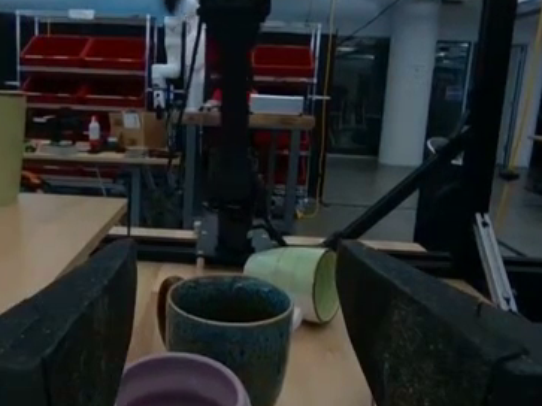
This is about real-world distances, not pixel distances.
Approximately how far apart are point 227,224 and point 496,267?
1.326ft

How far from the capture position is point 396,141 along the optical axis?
5.24 m

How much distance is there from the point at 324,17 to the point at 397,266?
5297 millimetres

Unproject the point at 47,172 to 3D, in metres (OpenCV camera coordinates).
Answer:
(-1.495, -0.202, 3.050)

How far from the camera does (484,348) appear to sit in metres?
0.07

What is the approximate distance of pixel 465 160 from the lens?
81.0 centimetres

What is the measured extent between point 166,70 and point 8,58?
6.861 ft

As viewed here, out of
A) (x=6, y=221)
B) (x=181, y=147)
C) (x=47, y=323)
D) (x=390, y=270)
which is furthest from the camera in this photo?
(x=181, y=147)

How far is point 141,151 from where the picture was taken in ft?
9.99

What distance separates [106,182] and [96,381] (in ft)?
10.78

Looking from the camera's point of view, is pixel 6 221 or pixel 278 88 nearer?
pixel 6 221

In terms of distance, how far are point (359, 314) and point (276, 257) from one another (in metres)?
0.52

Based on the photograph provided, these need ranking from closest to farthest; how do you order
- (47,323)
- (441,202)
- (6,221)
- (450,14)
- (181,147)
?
(47,323) → (6,221) → (441,202) → (181,147) → (450,14)

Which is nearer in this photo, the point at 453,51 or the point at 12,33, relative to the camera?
the point at 12,33

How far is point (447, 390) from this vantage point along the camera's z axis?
0.07 m

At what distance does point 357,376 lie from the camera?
1.667 ft

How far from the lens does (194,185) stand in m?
3.00

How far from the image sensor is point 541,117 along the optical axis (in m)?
5.31

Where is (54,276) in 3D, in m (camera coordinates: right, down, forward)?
(-0.145, 0.050, 0.308)

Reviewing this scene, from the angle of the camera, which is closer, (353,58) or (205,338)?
(205,338)

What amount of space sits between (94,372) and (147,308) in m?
0.56

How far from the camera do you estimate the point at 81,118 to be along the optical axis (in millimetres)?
3278

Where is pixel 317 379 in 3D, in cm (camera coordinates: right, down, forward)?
(4.3, 17.4, 49.3)
